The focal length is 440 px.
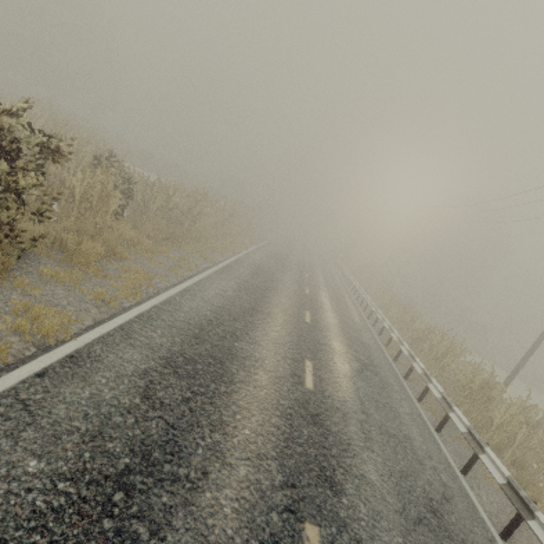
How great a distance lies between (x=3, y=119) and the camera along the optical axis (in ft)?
22.6

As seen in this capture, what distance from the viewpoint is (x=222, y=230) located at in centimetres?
2743

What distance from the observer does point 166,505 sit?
3845 millimetres

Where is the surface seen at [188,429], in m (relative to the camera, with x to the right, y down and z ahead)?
(-1.01, 1.94, 5.21)

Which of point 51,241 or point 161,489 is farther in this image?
point 51,241

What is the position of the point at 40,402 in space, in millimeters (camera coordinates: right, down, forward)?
(-2412, 1375, 4498)

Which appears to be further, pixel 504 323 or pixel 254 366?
pixel 504 323

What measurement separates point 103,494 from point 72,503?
0.28 m

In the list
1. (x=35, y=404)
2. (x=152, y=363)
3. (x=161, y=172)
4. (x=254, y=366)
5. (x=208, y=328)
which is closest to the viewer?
(x=35, y=404)

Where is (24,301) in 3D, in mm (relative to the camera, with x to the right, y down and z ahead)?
(-3625, 461, 6497)

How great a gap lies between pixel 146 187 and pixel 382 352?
1096cm

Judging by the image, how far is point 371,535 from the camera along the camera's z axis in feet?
16.2

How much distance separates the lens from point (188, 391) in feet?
20.2

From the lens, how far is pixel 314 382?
910 cm

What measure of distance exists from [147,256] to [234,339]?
15.7ft

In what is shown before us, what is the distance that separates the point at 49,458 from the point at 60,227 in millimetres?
7470

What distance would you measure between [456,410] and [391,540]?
236 inches

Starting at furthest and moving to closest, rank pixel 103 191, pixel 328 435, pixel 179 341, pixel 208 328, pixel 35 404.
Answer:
pixel 103 191 > pixel 208 328 > pixel 179 341 > pixel 328 435 > pixel 35 404

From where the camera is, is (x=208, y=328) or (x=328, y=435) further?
(x=208, y=328)

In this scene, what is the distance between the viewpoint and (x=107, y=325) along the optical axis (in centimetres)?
706

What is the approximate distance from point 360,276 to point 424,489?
34.9 m
